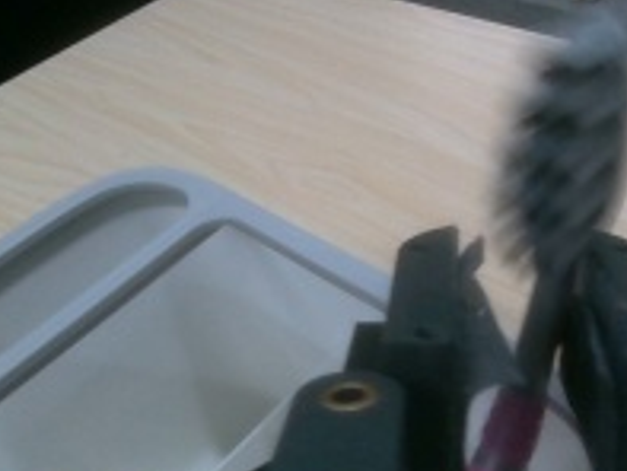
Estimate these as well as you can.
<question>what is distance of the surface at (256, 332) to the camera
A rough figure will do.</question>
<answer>Around 21 cm.</answer>
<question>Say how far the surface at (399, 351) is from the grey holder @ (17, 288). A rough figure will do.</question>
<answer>Around 13 cm.</answer>
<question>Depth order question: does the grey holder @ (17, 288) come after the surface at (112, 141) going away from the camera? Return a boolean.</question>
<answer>False</answer>
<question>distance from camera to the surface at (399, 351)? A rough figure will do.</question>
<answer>Around 8 cm.</answer>
